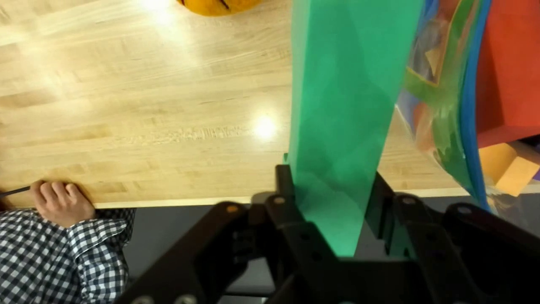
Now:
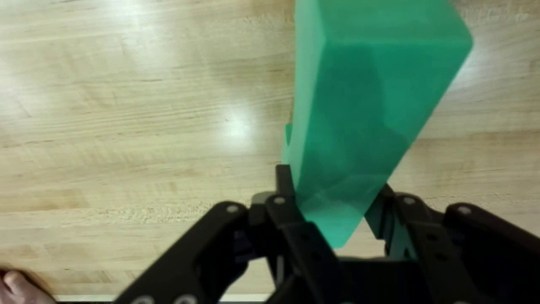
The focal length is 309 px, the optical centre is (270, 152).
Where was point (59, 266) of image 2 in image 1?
[96, 179]
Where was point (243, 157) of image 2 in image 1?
[186, 100]
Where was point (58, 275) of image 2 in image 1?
[96, 187]
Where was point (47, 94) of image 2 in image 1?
[88, 69]
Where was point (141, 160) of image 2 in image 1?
[136, 104]
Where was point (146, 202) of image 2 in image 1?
[140, 131]
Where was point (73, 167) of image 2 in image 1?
[101, 110]
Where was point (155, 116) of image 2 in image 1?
[140, 78]
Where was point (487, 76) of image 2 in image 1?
[290, 49]
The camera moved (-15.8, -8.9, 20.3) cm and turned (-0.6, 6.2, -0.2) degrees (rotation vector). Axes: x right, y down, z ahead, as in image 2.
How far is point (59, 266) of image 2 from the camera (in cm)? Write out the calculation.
Same point in image 1: (96, 179)
Lens distortion: small
With the camera's turn undone = (96, 179) rotated by (0.6, -6.2, 0.2) degrees = (49, 177)
Parallax in y = 177 - 266 = -89 px
Pixels from centre = 177 - 152 = 25 px
Depth = (focal length * move down - pixels from centre * move ahead) / parallax = (309 * (-8.9) - 25 * 20.3) / (-89) = (-2750.1 - 507.5) / (-89) = -3257.6 / (-89) = 36.6 cm
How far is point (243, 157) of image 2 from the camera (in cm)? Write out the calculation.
Same point in image 1: (186, 100)
Lens distortion: small
With the camera's turn undone = (186, 100) rotated by (0.6, -6.2, 0.2) degrees = (149, 94)
Parallax in x = 149 - 243 = -94 px
Pixels from centre = 149 - 270 = -121 px
Depth = (focal length * move right - pixels from centre * move ahead) / parallax = (309 * (-15.8) - (-121) * 20.3) / (-94) = (-4882.2 - (-2456.3)) / (-94) = -2425.9 / (-94) = 25.8 cm
